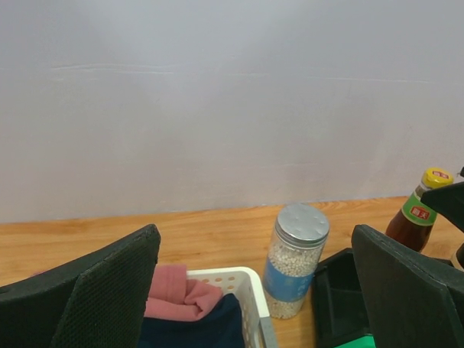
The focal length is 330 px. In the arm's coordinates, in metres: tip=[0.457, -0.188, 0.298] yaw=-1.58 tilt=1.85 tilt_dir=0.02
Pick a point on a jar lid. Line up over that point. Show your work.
Jar lid: pixel (301, 222)
Where the gripper would land: below the image
Offset right in the image ≈ 0.057 m
Offset up in the image ≈ 0.159 m
Image right, in the arm's axes = (cos(yaw), sin(yaw)) = (cos(-1.58), sin(-1.58)) = (-0.009, -1.000)
Image up, in the arm's axes = (-sin(yaw), cos(yaw)) = (1.000, -0.009)
Move = offset right × image right + offset up × image up = 0.057 × (-0.009, -1.000) + 0.159 × (1.000, -0.009) = (0.158, -0.058) m
New position = tip + move = (0.457, -0.188) + (0.158, -0.058) = (0.615, -0.246) m
Distance to move = √(0.158² + (-0.058)²) = 0.168 m
Lined up before moving (within 0.02 m)? 0.168 ≥ 0.02, so no
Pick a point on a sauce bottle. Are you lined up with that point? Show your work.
Sauce bottle: pixel (409, 229)
Where the gripper would land: below the image
Offset right in the image ≈ 0.204 m
Offset up in the image ≈ 0.205 m
Image right, in the arm's axes = (cos(yaw), sin(yaw)) = (cos(-1.58), sin(-1.58)) = (-0.009, -1.000)
Image up, in the arm's axes = (-sin(yaw), cos(yaw)) = (1.000, -0.009)
Move = offset right × image right + offset up × image up = 0.204 × (-0.009, -1.000) + 0.205 × (1.000, -0.009) = (0.203, -0.206) m
New position = tip + move = (0.457, -0.188) + (0.203, -0.206) = (0.660, -0.394) m
Distance to move = √(0.203² + (-0.206)²) = 0.289 m
Lined up (within 0.02 m)? 0.289 ≥ 0.02, so no
